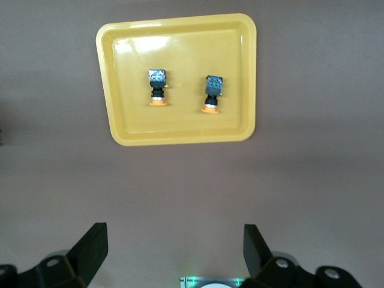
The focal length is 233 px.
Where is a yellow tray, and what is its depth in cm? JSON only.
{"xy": [180, 140], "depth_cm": 55.0}
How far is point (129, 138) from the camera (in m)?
0.561
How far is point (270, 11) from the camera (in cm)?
47.8
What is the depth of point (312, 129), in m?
0.545
